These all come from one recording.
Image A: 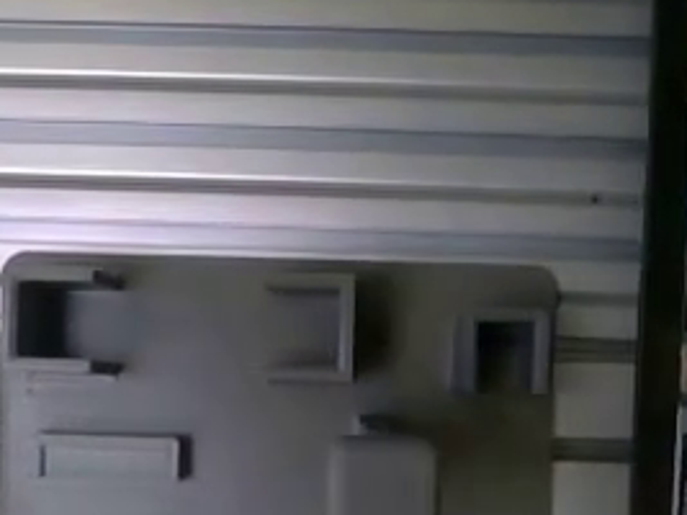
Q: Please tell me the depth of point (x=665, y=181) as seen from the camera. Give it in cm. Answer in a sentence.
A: It's roughly 39.0 cm from the lens.
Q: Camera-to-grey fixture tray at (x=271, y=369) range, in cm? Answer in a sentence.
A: The camera is 39.3 cm from the grey fixture tray at (x=271, y=369).
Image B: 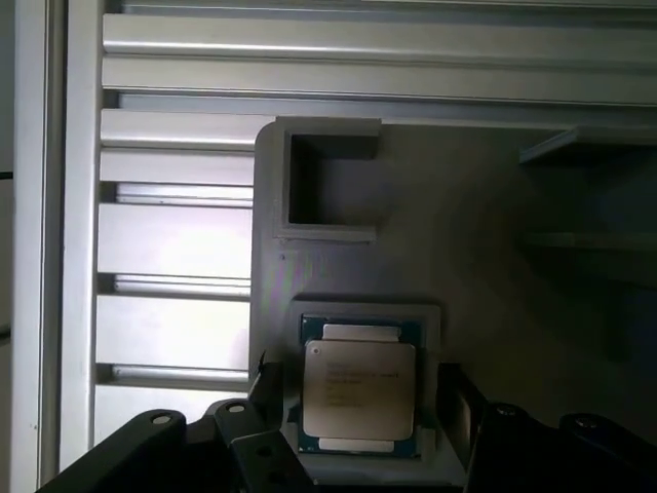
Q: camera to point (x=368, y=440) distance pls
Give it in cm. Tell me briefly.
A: About 15.4 cm.
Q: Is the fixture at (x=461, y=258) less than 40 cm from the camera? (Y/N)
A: Y
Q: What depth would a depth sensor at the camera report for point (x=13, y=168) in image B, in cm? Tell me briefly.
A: 18.6 cm or so.
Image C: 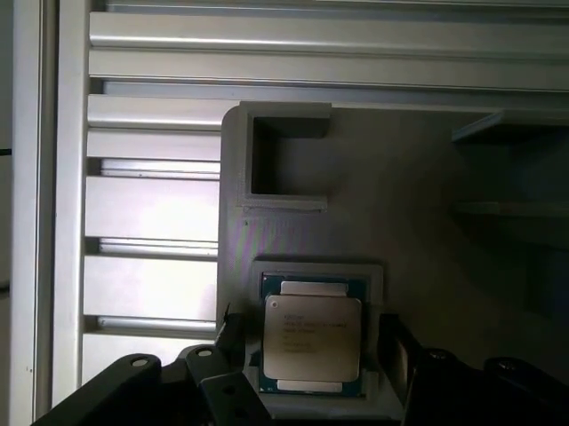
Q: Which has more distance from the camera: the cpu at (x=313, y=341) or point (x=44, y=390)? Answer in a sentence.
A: Point (x=44, y=390) is the farther one.
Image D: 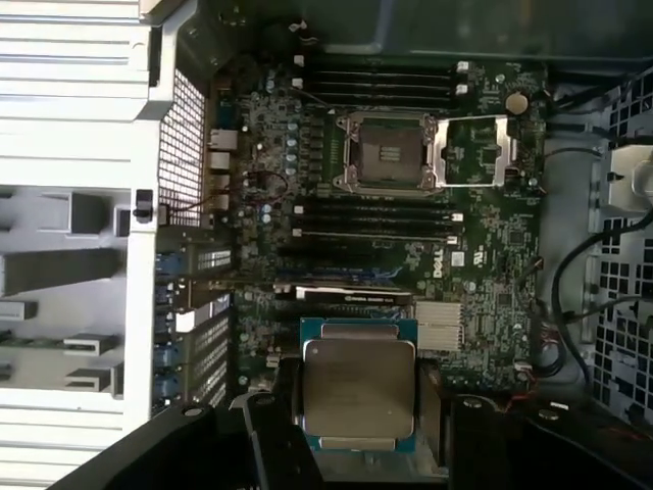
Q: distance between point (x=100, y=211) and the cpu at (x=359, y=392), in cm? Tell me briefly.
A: Best guess: 35.9 cm.
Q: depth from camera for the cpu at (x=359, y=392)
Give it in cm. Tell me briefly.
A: 15.5 cm.
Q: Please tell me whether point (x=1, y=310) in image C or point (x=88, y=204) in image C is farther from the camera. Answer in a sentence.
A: It's point (x=1, y=310) in image C.
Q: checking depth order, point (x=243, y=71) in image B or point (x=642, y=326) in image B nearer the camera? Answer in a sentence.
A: Pretty sure it's point (x=642, y=326) in image B.
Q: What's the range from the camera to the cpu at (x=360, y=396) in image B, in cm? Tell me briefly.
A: About 15.2 cm from the camera.
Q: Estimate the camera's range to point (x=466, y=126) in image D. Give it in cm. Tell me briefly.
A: Around 37.4 cm.
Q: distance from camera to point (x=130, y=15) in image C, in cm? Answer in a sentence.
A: I'd estimate 16.9 cm.
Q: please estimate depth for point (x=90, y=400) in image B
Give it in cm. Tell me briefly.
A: 17.7 cm from the camera.
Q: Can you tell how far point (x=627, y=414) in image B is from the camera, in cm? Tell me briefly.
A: Around 16.5 cm.
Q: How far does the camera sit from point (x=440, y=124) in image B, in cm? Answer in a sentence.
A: That's 16.9 cm.
